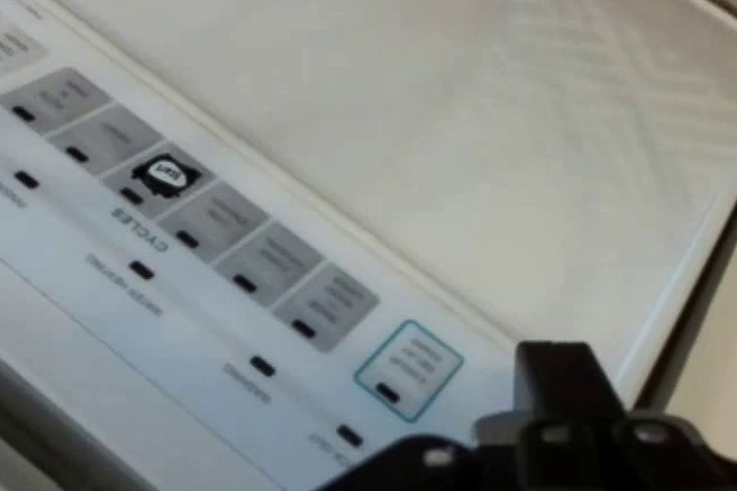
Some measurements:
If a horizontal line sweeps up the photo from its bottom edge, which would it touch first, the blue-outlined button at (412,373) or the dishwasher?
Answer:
the blue-outlined button
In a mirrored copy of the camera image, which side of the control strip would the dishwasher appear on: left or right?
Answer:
left
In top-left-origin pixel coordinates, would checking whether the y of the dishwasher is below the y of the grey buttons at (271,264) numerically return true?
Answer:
yes
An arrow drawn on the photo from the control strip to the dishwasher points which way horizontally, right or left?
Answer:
right
